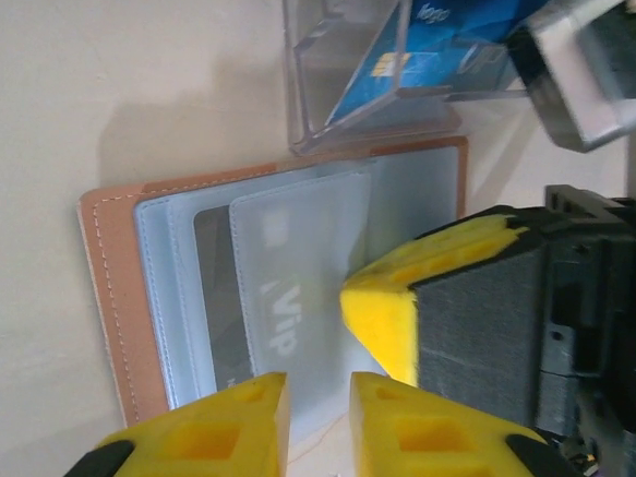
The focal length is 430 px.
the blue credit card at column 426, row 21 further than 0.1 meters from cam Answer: Yes.
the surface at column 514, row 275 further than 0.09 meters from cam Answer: Yes.
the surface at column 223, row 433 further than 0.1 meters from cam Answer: No.
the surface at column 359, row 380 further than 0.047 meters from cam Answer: Yes.
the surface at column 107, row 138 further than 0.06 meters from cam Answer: Yes.
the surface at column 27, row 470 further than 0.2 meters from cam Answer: No.
